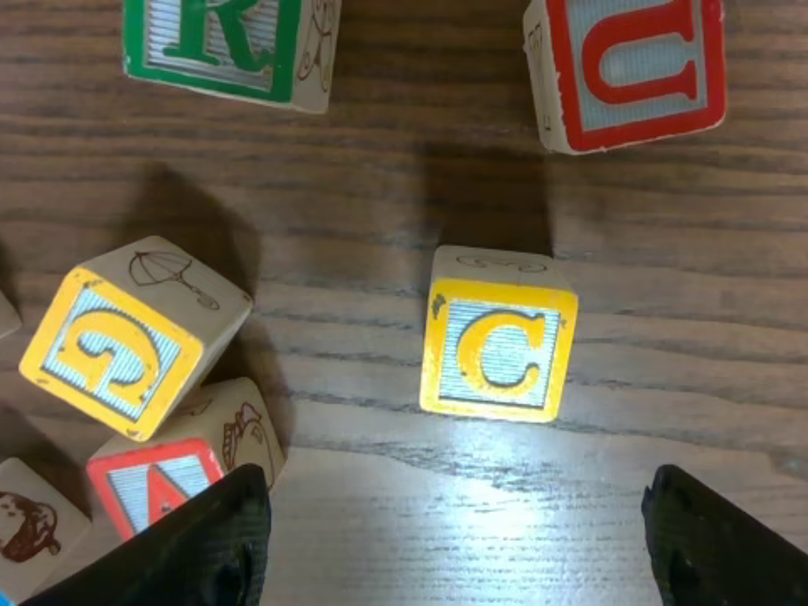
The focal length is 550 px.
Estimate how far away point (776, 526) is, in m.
0.163
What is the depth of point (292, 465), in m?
0.156
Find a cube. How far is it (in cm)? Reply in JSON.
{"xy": [143, 317], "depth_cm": 11.0}
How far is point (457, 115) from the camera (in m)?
0.126
